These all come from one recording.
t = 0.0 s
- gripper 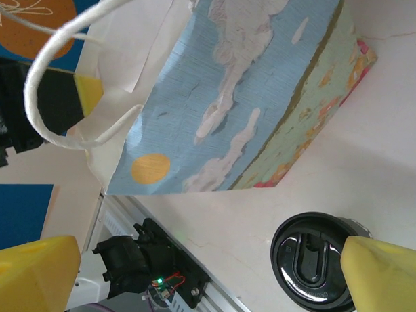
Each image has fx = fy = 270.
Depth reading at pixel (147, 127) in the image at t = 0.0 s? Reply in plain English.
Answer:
16.2 centimeters from the camera.
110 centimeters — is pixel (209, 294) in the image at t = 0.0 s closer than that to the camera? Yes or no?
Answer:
yes
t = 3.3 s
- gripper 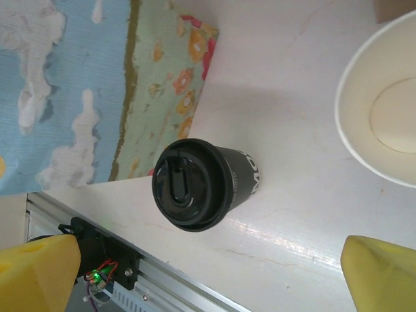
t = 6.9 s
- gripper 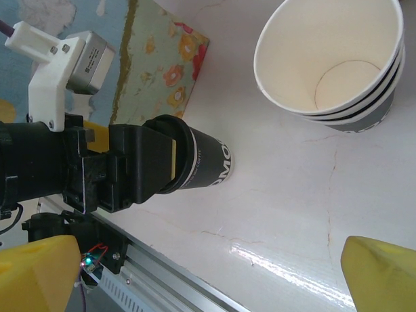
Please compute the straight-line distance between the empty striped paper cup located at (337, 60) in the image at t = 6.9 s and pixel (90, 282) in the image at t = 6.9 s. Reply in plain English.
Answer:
That's roughly 58.0 centimeters.
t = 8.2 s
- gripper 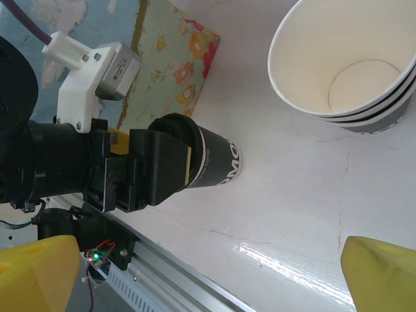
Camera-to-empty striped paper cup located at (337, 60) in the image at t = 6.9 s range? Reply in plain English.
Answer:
About 24.7 centimeters from the camera.
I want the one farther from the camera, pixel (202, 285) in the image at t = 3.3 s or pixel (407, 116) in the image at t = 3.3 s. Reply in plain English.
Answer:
I'd go with pixel (202, 285) in the image at t = 3.3 s.
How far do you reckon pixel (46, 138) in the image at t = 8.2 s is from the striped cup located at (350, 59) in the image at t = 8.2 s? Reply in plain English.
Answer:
About 25.8 centimeters, straight-line.
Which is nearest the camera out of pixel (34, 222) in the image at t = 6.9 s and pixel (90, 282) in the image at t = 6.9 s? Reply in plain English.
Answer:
Pixel (34, 222) in the image at t = 6.9 s sits closer.
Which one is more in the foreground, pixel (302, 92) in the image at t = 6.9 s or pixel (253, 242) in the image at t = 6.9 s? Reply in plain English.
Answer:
The nearer one is pixel (302, 92) in the image at t = 6.9 s.
